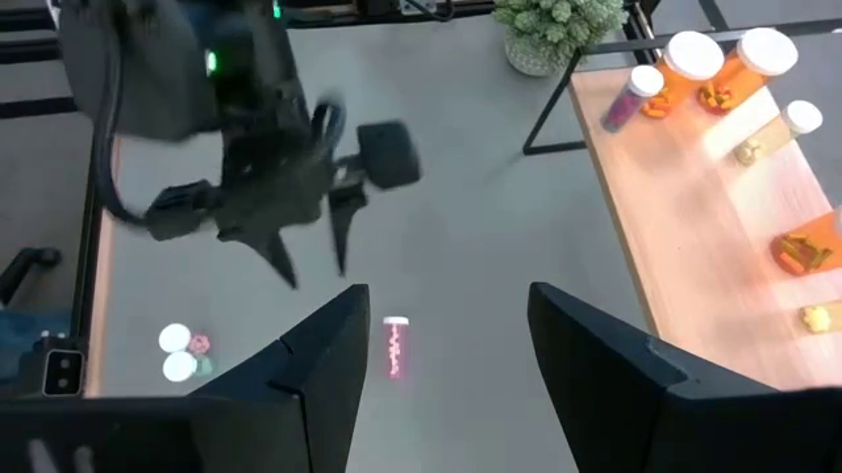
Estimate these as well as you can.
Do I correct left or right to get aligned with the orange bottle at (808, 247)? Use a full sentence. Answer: Aligning the TCP with the orange bottle at (808, 247) requires a shift to the right.
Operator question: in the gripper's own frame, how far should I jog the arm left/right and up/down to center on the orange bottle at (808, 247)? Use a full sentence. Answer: Aligning the claw with the orange bottle at (808, 247) in the end effector's frame takes 0.298 m right and 0.071 m down.
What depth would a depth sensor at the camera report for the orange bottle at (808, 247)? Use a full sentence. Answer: The depth of the orange bottle at (808, 247) is 0.335 m.
